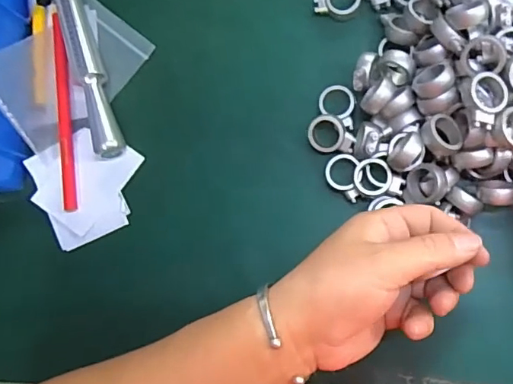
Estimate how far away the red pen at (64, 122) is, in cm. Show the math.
Edge pixels: (58, 16), (70, 211)
Actual size across the line of sight ≈ 14.8 cm
Apparent size = √((70 - 58)² + (211 - 16)²) = 195 px
Focal length ≈ 480 px
Distance = focal length × actual size / apparent size = 480 × 14.8 / 195 = 36.4 cm
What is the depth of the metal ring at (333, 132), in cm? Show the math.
Edge pixels: (306, 135), (353, 135)
Actual size across the line of sight ≈ 3.3 cm
Apparent size = 353 - 306 = 47 px
Distance = focal length × actual size / apparent size = 480 × 3.3 / 47 = 33.7 cm
